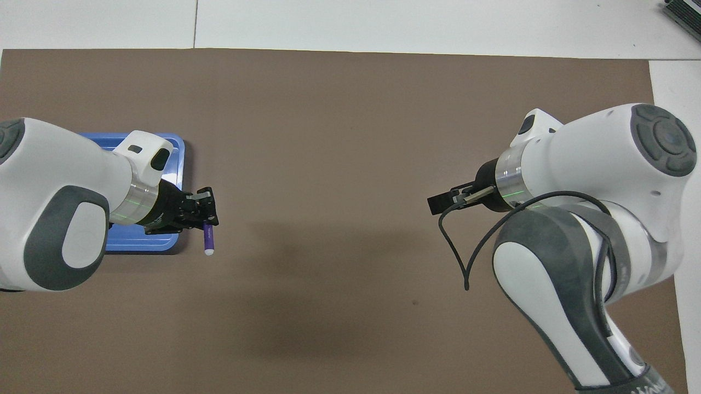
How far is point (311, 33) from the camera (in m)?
0.938
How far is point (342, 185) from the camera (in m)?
0.888
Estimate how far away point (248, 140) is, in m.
0.898
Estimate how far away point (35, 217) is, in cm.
37.6
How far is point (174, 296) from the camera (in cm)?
84.5
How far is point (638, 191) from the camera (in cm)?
33.1
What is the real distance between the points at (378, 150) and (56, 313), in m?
0.810
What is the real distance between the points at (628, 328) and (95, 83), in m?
1.384
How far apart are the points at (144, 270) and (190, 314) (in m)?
0.147
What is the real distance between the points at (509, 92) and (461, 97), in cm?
11.8
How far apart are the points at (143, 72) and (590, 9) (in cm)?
114.2
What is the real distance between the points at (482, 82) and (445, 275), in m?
0.483
